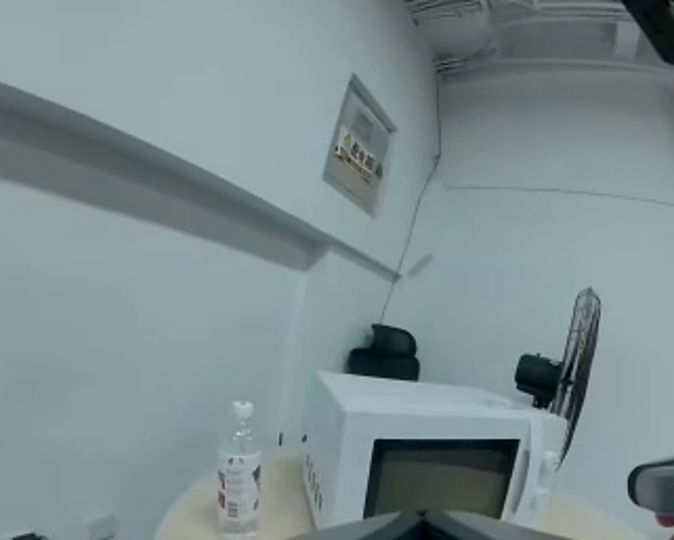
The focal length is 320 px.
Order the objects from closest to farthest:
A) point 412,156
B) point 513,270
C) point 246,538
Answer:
point 246,538 → point 513,270 → point 412,156

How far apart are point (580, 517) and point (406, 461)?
54.8 centimetres

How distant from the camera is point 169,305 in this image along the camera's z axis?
102.9 centimetres

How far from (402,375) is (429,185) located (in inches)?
49.31

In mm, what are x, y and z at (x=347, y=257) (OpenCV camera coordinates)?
(50, -63, 1602)

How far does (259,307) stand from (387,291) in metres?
0.851

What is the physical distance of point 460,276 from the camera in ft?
5.912

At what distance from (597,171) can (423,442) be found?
1.958 metres

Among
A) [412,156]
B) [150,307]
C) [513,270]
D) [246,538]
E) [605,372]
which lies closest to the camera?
[246,538]

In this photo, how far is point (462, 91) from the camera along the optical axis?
2133mm

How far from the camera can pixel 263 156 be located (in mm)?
1121

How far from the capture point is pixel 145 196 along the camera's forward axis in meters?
0.970

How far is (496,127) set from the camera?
6.332ft

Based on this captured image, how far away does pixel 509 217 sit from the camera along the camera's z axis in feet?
5.678

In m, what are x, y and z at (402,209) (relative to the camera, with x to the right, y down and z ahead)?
(0.374, -0.371, 1.910)

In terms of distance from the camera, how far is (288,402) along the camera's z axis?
1.386 meters

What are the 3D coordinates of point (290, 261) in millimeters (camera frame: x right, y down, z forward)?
(-204, -39, 1458)

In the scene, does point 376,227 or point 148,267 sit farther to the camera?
point 376,227

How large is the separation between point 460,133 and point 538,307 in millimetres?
1293

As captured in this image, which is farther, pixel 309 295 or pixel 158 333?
pixel 309 295

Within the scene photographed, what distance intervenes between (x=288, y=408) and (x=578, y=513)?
1227mm

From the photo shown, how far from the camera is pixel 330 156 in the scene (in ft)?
4.676

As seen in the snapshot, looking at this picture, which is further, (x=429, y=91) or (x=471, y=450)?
(x=429, y=91)
